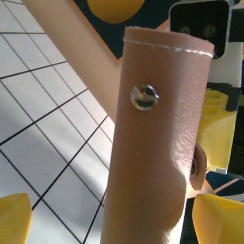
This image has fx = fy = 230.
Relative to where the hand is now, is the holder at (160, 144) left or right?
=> right
